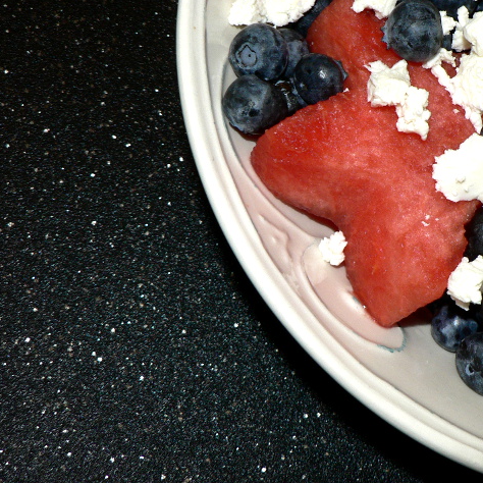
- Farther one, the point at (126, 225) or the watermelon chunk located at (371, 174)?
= point at (126, 225)
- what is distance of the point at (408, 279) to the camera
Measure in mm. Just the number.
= 213
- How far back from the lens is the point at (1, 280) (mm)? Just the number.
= 249
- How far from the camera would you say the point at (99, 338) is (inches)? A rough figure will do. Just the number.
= 10
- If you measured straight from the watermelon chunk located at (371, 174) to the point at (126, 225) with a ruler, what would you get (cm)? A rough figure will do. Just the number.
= 7
